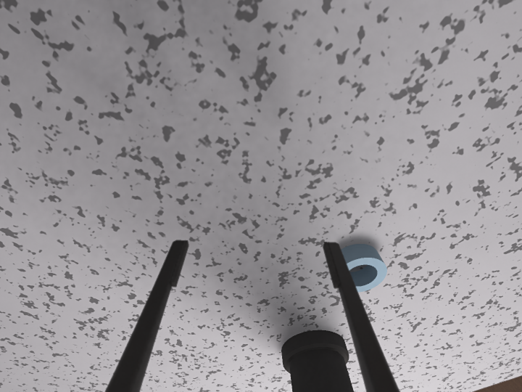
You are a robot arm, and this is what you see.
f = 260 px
lateral correction for the roll of tape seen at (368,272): Right
end effector to the roll of tape axial: 0.071 m
remaining stroke from the fingertips to point (94,300): 0.065 m
point (9,282) left or right of hand: Left
gripper approach offset of point (292,156): 0.082 m
end effector advance needed to reach point (9,282): 0.064 m
